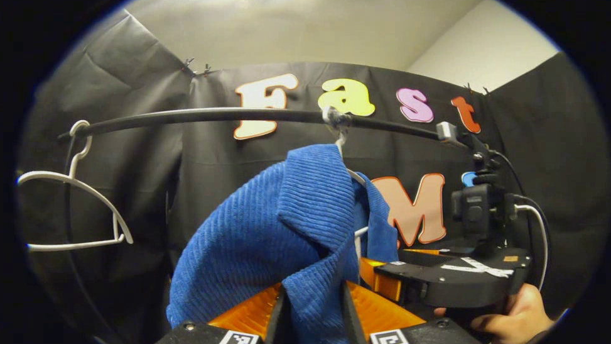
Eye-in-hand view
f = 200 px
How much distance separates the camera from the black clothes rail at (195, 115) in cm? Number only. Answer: 19.8
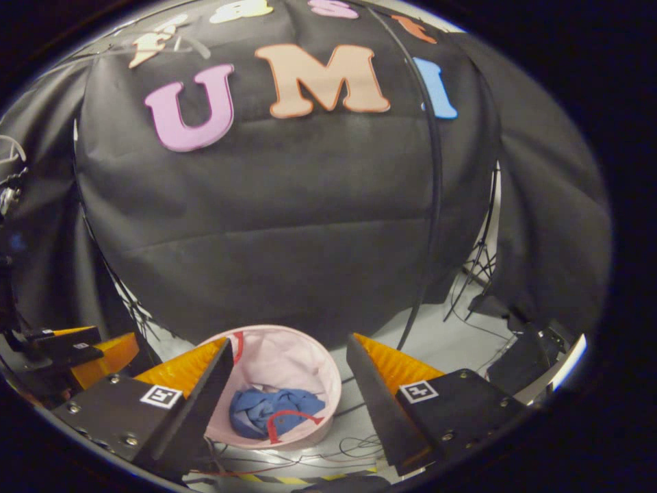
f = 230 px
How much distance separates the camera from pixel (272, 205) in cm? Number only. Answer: 55.9
